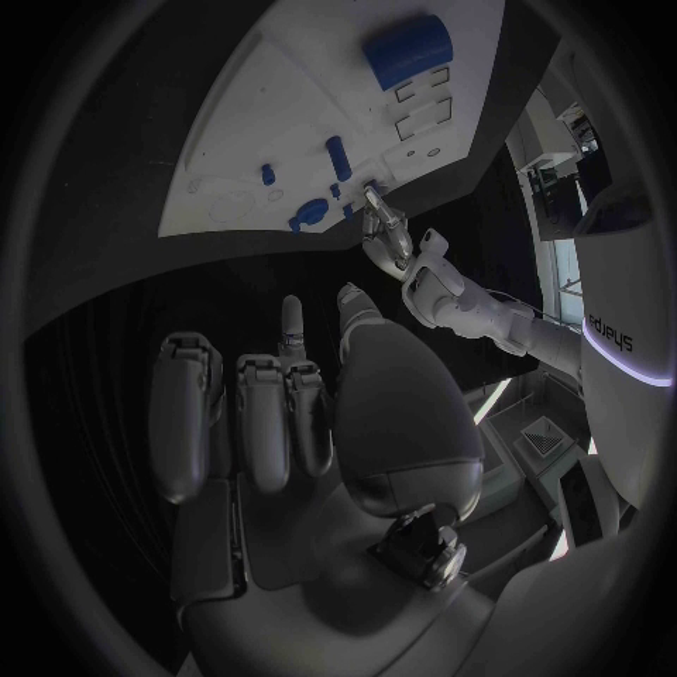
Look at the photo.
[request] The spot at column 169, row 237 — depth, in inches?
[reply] Around 7.5in.
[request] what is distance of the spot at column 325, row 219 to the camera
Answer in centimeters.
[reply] About 40.3cm from the camera.
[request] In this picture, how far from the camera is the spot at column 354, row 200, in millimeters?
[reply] Depth: 364mm.
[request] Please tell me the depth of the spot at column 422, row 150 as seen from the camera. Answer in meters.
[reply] Approximately 0.221m.
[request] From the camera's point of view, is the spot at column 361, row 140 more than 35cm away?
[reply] No
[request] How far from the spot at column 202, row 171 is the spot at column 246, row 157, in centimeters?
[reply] Around 4.1cm.
